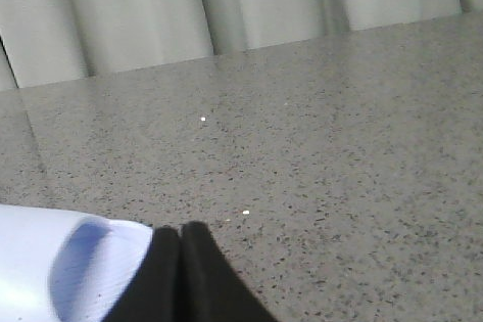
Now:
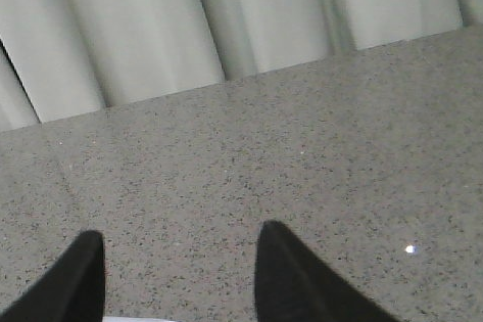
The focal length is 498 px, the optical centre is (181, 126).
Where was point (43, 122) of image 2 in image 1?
[21, 87]
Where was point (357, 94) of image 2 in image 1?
[349, 63]
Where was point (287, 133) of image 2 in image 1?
[272, 92]
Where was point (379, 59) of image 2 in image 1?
[374, 38]
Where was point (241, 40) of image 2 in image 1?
[234, 16]
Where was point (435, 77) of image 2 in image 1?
[431, 49]
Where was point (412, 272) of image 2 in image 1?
[395, 195]
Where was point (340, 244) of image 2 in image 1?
[318, 174]
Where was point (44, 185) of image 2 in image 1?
[10, 133]
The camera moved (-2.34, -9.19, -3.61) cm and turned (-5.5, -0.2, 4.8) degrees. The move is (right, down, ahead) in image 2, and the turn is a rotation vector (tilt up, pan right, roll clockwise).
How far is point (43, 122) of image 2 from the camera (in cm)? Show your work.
In image 1: (21, 87)
Lens distortion: small
Corrected for the turn = (21, 87) rotated by (5.5, 0.2, -4.8) degrees = (16, 52)
Parallax in y = 52 - 122 = -70 px
Pixels from centre = 52 - 126 = -74 px
Depth = (focal length * move down - pixels from centre * move ahead) / parallax = (498 * (-9.19) - (-74) * (-3.61)) / (-70) = (-4576.62 - 267.14) / (-70) = -4843.76 / (-70) = 69.2 cm
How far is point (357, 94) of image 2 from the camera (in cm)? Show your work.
In image 1: (349, 63)
Lens distortion: small
Corrected for the turn = (349, 63) rotated by (5.5, 0.2, -4.8) degrees = (346, -1)
Parallax in y = -1 - 94 = -95 px
Pixels from centre = -1 - 126 = -127 px
Depth = (focal length * move down - pixels from centre * move ahead) / parallax = (498 * (-9.19) - (-127) * (-3.61)) / (-95) = (-4576.62 - 458.47) / (-95) = -5035.09 / (-95) = 53.0 cm
